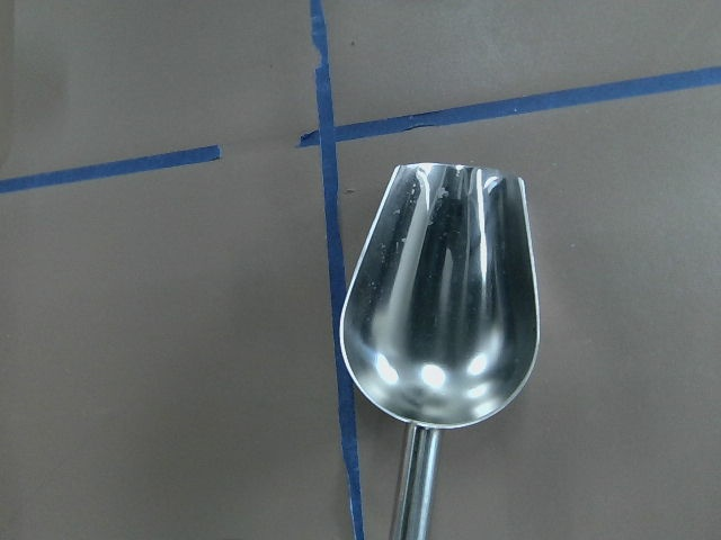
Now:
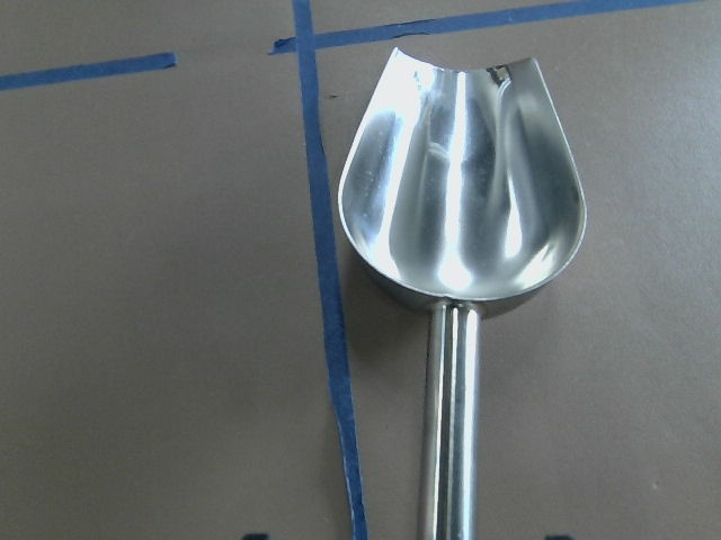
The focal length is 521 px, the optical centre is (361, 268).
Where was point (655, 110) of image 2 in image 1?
[643, 211]
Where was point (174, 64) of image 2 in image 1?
[218, 157]
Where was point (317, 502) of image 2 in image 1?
[330, 527]
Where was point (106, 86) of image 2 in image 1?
[166, 177]
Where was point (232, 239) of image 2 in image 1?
[269, 320]
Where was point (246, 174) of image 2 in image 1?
[279, 264]
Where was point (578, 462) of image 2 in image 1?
[525, 519]
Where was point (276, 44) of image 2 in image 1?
[302, 137]
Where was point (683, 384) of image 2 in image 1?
[622, 467]
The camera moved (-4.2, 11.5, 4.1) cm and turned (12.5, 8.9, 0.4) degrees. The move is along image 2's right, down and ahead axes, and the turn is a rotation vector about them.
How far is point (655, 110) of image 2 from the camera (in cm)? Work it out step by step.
In image 1: (643, 211)
Lens distortion: small
Without the rotation = (643, 211) rotated by (-12.5, -8.9, -0.4) degrees = (546, 324)
Shift in y = 324 - 110 = 214 px
Pixels from centre = 324 - 268 = 56 px
Depth = (focal length · move down - pixels from centre · move ahead) / shift = (521 · 11.5 - 56 · 4.1) / 214 = (5991.5 - 229.6) / 214 = 5761.9 / 214 = 26.9 cm
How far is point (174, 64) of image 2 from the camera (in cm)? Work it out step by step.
In image 1: (218, 157)
Lens distortion: small
Without the rotation = (218, 157) rotated by (-12.5, -8.9, -0.4) degrees = (130, 271)
Shift in y = 271 - 64 = 207 px
Pixels from centre = 271 - 268 = 3 px
Depth = (focal length · move down - pixels from centre · move ahead) / shift = (521 · 11.5 - 3 · 4.1) / 207 = (5991.5 - 12.3) / 207 = 5979.2 / 207 = 28.9 cm
